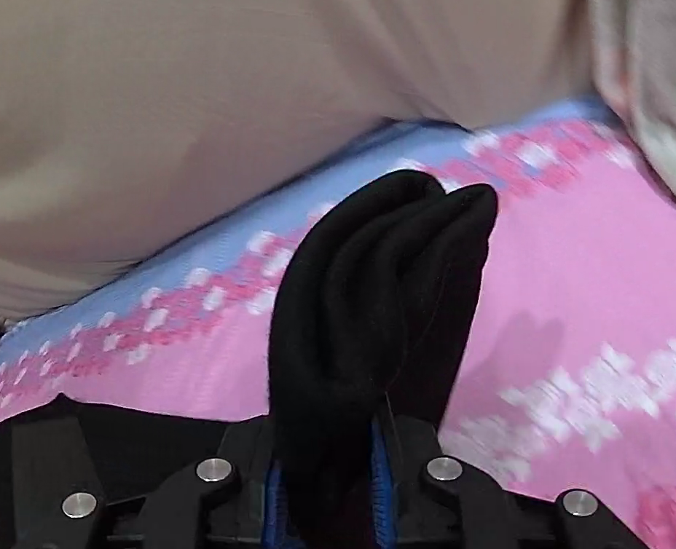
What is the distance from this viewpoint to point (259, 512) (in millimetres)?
65

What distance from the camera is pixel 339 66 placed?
41.4 centimetres

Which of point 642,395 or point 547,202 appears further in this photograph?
point 547,202

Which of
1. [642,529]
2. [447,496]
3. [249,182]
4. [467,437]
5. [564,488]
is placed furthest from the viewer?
[249,182]

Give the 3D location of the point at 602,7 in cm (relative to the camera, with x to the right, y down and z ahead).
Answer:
(21.8, -21.7, 27.2)

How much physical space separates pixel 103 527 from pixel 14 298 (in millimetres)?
883

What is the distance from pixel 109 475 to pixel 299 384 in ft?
1.186

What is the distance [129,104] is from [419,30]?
29.4 cm

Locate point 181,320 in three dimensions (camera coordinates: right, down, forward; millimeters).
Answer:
(-186, 55, 510)

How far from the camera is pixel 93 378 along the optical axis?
1.692 feet

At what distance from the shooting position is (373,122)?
1.623 feet

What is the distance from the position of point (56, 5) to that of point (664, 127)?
551 mm

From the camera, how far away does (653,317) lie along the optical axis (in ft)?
0.774

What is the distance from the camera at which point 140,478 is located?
326 millimetres

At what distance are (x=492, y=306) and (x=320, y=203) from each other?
0.266 metres

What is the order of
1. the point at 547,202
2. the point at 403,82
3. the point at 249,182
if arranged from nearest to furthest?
the point at 547,202
the point at 403,82
the point at 249,182

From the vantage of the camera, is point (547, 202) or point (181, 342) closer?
point (547, 202)

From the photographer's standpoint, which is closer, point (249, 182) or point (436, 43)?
point (436, 43)

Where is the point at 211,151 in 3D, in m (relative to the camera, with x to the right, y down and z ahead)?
(-0.138, -0.134, 0.465)

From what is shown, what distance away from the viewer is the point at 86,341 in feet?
1.989

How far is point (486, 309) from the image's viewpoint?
1.032ft

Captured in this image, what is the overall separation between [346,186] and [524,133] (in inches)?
8.20

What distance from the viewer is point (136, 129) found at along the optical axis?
1.376ft
